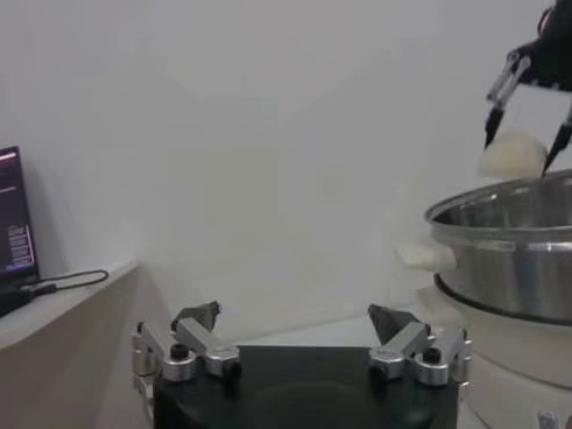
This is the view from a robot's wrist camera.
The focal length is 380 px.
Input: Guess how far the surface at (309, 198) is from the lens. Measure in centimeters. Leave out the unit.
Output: 70.9
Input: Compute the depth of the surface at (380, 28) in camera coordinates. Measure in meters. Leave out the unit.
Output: 0.665
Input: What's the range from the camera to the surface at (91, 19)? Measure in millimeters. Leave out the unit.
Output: 698
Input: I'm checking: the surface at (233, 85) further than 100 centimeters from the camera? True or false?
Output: false
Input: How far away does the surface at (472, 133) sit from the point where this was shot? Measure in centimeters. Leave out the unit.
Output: 67.6
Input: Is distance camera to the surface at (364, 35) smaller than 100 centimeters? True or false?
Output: true
